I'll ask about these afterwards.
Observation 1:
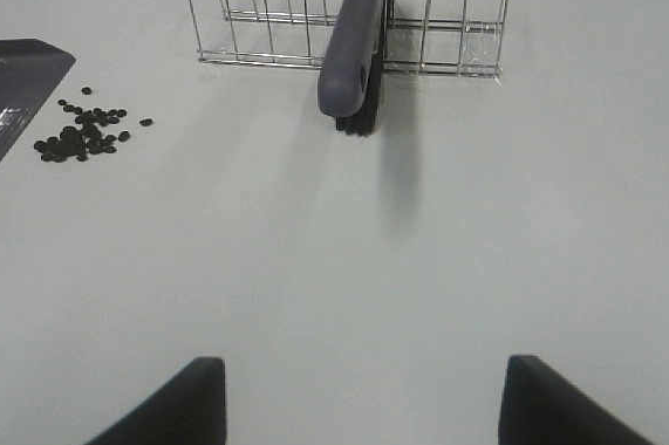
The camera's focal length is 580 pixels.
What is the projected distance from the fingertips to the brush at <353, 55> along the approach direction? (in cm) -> 27.1
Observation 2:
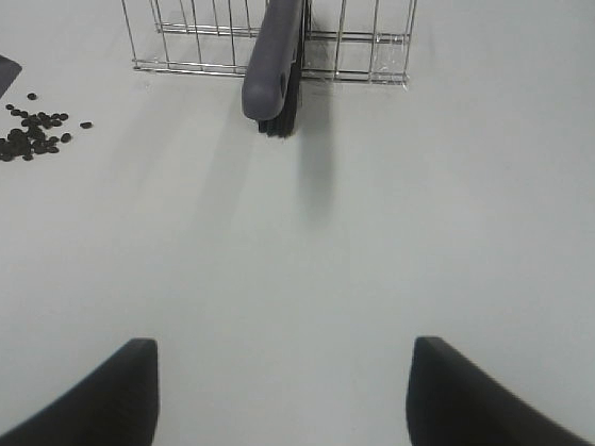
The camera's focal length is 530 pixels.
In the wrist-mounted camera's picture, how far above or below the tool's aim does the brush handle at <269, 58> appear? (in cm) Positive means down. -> -5.7
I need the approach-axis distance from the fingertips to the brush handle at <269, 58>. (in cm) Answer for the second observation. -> 27.6
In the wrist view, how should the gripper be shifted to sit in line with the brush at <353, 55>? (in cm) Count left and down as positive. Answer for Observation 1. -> [+0.0, -5.3]
